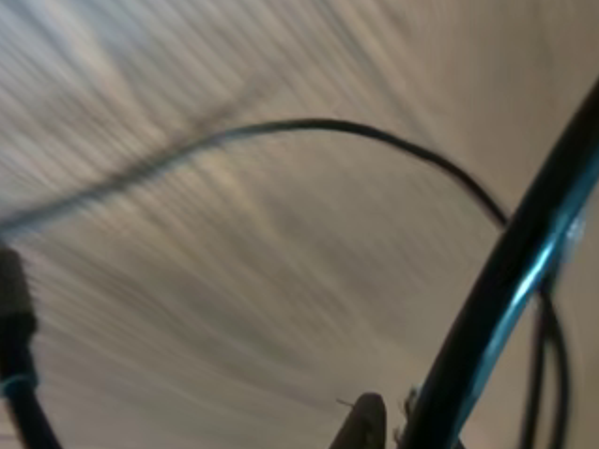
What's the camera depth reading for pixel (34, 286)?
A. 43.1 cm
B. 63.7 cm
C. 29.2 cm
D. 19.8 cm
C
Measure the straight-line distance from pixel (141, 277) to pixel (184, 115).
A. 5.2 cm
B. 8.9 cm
B
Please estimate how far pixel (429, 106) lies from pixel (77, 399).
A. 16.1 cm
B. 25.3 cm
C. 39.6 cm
B
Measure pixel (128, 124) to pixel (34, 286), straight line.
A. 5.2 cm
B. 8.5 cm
B
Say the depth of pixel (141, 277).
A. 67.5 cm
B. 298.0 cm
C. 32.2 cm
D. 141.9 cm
C
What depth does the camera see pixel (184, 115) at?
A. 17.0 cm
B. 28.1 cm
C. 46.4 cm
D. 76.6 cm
B
